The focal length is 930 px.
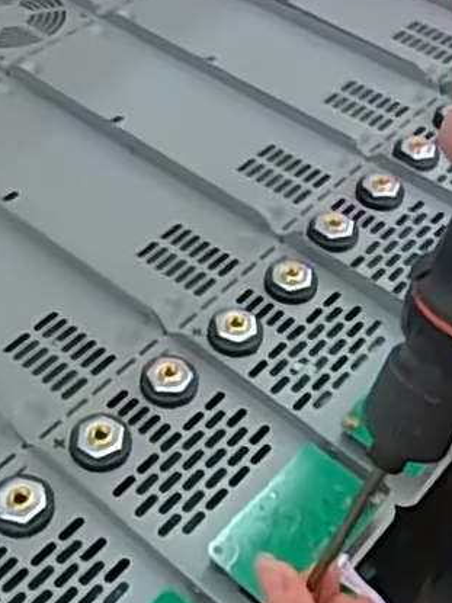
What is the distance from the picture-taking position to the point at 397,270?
1.845 ft

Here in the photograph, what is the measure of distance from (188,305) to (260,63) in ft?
0.776

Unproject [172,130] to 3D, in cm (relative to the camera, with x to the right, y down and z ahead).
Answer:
(-3.7, -11.6, 63.0)

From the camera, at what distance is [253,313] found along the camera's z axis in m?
0.532

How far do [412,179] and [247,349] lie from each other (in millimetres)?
183

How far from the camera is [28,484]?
0.442 meters

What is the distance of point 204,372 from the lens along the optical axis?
1.634 feet

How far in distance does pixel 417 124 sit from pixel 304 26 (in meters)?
0.133

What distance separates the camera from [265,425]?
0.484 metres

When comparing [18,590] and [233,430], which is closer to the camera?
[18,590]

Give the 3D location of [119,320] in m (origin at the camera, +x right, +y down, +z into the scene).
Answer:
(-0.059, 0.010, 0.520)

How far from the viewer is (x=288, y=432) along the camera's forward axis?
47.8cm

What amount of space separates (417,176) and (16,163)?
261mm

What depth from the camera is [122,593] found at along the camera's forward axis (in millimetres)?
423

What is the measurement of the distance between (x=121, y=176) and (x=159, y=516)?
0.241 metres

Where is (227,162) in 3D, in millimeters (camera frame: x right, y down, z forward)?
(1, -92, 613)

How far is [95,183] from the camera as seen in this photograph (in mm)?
591

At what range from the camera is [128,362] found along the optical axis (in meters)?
0.503

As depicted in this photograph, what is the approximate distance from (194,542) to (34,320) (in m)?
0.159
